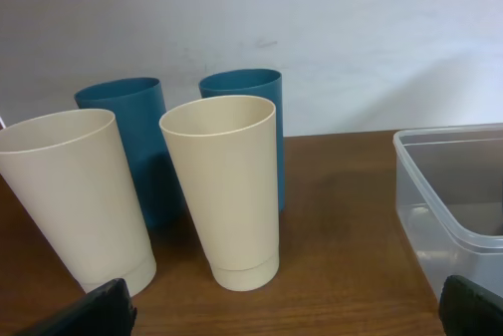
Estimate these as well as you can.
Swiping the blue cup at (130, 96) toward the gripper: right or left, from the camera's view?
right

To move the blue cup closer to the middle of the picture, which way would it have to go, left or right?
right

